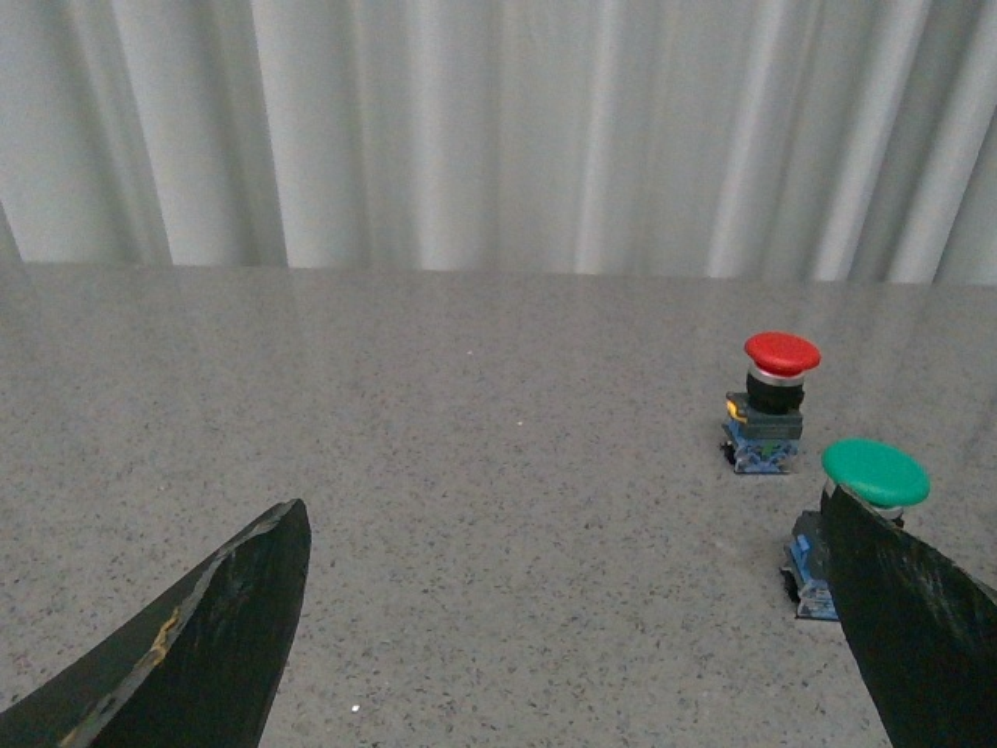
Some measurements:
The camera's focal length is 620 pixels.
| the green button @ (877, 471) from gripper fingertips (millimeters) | 199 |
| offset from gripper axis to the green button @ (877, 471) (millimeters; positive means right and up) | (140, -82) |
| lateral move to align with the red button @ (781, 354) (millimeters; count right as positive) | 141 |
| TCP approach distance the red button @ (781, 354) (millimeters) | 212 |
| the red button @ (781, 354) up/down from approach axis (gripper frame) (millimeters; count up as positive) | -81 |
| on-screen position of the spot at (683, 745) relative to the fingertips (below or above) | below |
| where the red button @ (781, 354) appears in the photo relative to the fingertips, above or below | above |
